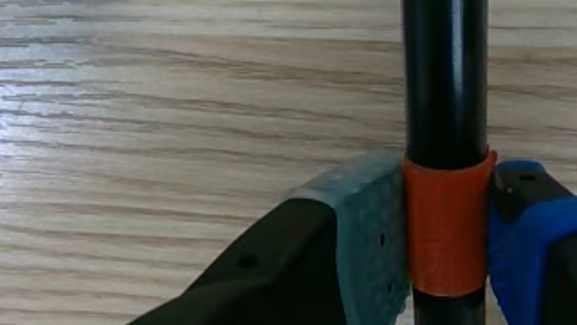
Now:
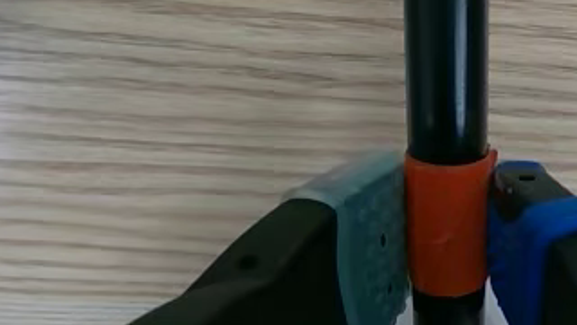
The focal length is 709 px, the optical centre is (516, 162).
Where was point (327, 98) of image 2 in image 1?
hidden
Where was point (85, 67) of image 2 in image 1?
[177, 138]
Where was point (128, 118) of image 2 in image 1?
[227, 193]
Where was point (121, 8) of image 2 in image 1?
[216, 73]
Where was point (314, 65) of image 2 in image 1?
hidden
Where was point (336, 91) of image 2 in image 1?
hidden
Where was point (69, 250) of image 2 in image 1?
hidden
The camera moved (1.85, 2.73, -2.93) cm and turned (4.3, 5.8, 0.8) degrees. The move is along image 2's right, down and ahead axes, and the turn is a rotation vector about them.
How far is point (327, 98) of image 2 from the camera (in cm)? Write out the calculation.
In image 1: hidden, so can't triangulate
Depth ≈ 16.0 cm
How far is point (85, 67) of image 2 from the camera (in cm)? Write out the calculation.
In image 1: (177, 138)
Lens distortion: too large to triangulate
Depth ≈ 15.6 cm
